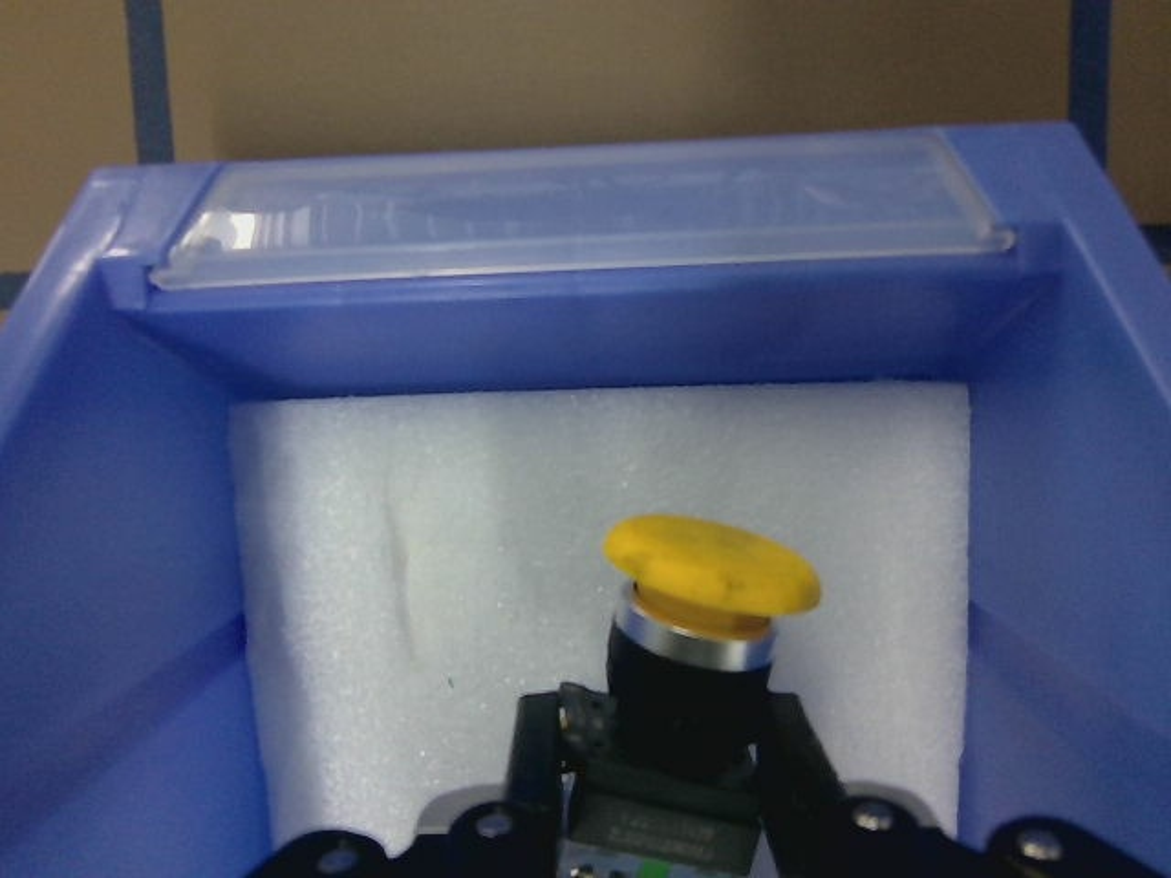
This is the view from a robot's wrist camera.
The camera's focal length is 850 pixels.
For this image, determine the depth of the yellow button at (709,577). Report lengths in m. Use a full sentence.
From where the picture was taken, the yellow button at (709,577) is about 0.140 m away.
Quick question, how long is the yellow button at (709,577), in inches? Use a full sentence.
The span of the yellow button at (709,577) along its longest direction is 1.4 in.
